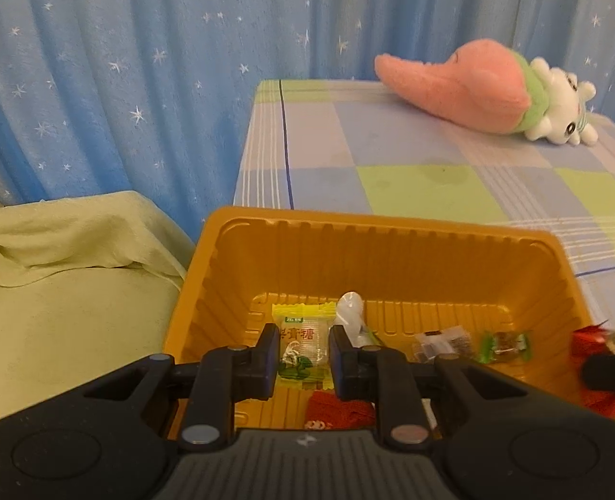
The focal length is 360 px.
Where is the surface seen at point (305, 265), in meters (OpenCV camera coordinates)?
(-0.002, 0.011, 0.259)

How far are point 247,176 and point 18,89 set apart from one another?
632 millimetres

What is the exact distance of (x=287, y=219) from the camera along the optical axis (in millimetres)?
243

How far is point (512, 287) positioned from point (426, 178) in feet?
0.550

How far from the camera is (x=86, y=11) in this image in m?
0.419

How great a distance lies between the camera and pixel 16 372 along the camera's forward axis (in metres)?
0.519

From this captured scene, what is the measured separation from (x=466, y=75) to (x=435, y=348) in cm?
35.5

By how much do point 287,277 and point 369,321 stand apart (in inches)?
2.75

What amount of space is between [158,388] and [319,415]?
13.9 centimetres

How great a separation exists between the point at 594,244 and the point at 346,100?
398 mm

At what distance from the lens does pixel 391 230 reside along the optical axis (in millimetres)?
239

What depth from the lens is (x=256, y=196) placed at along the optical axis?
13.74 inches

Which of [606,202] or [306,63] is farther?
[306,63]

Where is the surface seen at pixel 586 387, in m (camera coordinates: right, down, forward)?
(0.142, 0.071, 0.130)

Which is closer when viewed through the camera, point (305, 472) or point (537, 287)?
point (305, 472)

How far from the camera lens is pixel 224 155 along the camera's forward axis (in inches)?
28.36

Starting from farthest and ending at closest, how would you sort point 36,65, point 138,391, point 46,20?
point 36,65 > point 46,20 > point 138,391

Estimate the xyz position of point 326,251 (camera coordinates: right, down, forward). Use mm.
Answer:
(13, 1, 252)

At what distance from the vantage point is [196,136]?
0.684 metres

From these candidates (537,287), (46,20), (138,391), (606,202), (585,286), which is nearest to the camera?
(138,391)

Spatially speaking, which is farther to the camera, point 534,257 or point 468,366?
point 534,257

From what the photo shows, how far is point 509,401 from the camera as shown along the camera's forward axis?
6.5 cm

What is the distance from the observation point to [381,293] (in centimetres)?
26.9
